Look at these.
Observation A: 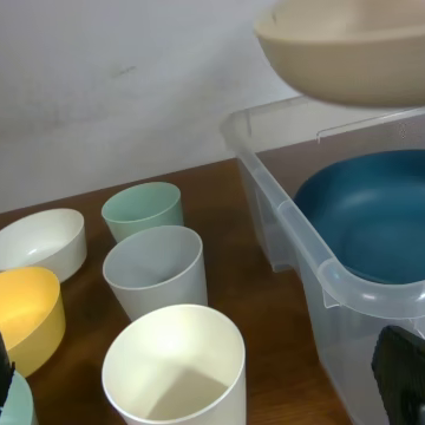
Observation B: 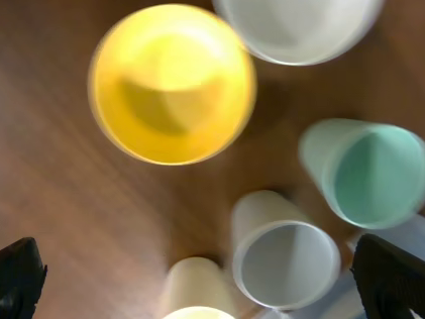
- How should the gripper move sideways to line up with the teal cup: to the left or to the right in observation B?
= right
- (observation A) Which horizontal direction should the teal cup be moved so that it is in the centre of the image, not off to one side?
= right
